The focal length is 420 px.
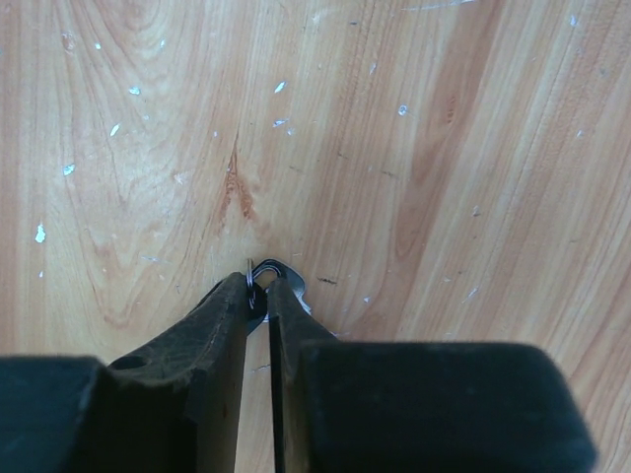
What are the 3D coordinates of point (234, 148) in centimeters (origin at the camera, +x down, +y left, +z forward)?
(-2.9, 2.7, 13.7)

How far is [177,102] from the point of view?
0.129m

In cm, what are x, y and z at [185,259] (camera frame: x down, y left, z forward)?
(0.8, 4.7, 14.8)

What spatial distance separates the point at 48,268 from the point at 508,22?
17.3cm

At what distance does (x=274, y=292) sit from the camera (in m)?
0.124

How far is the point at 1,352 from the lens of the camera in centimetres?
15.2

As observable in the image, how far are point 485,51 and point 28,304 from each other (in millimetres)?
180

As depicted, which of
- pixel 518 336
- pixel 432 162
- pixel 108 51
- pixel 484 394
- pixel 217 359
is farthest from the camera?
pixel 518 336

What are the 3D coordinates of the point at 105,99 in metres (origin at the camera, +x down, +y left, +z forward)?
(-0.043, 0.066, 0.126)

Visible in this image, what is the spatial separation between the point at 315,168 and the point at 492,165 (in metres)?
0.061

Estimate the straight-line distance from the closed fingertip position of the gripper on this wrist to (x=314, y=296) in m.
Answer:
0.024

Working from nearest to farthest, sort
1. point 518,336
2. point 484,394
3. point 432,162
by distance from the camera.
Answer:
point 484,394, point 432,162, point 518,336

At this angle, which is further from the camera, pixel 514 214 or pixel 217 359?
pixel 514 214

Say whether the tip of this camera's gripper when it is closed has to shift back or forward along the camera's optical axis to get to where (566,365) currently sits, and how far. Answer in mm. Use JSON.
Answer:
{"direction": "forward", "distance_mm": 37}

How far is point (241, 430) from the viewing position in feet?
0.585

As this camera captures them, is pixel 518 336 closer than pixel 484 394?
No

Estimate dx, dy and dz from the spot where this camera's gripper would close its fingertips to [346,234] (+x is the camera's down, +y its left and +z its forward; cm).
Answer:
(-1.8, -3.1, 0.4)

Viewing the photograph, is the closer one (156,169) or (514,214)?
(156,169)

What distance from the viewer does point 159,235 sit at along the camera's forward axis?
144 mm

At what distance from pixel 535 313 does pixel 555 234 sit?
1.31 inches

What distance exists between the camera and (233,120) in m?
0.134

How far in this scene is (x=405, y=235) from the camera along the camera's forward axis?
0.155 meters

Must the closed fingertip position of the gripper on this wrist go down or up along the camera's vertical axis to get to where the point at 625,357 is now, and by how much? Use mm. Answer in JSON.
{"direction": "down", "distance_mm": 33}

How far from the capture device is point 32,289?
0.474 ft

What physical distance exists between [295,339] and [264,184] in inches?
2.67

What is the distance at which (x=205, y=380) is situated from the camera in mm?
67

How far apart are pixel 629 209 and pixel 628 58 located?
0.052m
